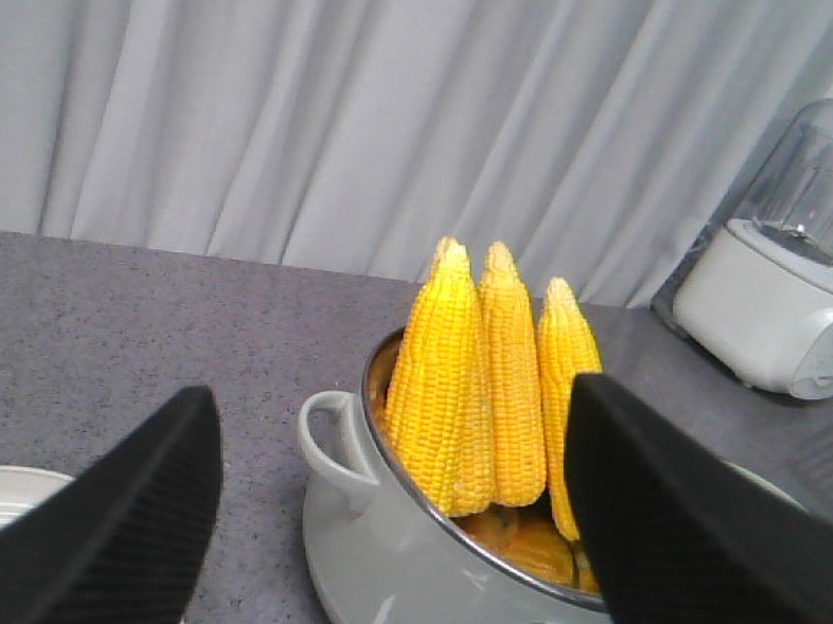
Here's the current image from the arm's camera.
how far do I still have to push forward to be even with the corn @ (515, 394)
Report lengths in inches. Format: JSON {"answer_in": 12.4}
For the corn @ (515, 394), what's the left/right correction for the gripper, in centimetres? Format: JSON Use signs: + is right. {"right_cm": 9.0}
